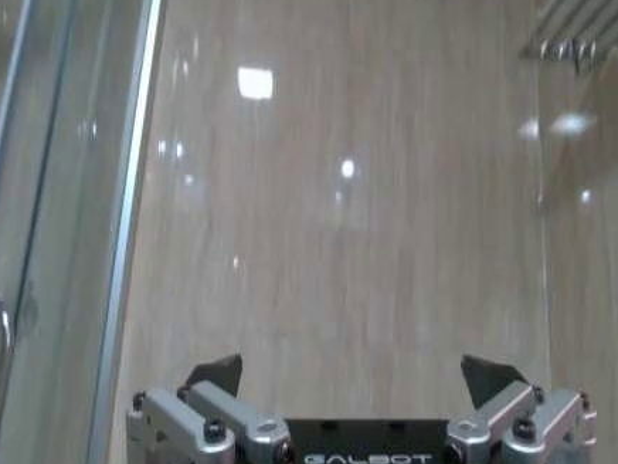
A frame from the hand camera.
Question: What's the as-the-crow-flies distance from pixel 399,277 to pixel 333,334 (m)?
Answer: 0.194

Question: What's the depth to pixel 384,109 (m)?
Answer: 1.217

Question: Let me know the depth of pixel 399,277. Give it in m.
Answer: 1.136

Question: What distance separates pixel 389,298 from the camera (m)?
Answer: 1.126

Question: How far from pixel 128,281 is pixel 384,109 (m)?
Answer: 0.716

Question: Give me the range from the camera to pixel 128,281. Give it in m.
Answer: 1.091

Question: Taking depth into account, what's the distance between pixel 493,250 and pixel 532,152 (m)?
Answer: 0.242

